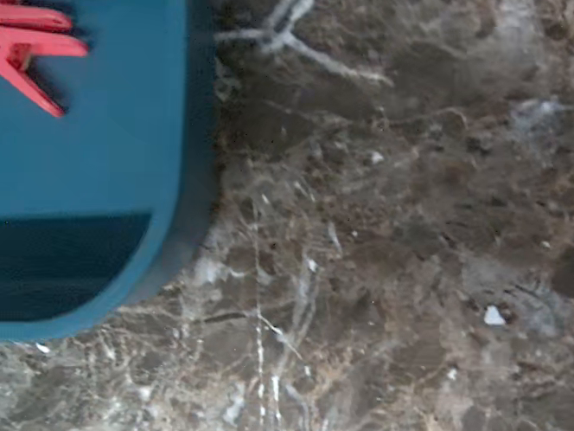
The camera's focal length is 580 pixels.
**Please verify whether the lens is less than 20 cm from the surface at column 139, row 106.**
No.

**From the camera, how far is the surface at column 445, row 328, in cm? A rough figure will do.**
Approx. 21 cm.

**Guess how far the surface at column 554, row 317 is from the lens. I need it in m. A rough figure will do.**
Approx. 0.21 m.

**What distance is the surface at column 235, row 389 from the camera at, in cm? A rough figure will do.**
Approx. 22 cm.

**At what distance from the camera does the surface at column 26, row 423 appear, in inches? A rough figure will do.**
Approx. 9 in.

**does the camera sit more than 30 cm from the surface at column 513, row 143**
No.

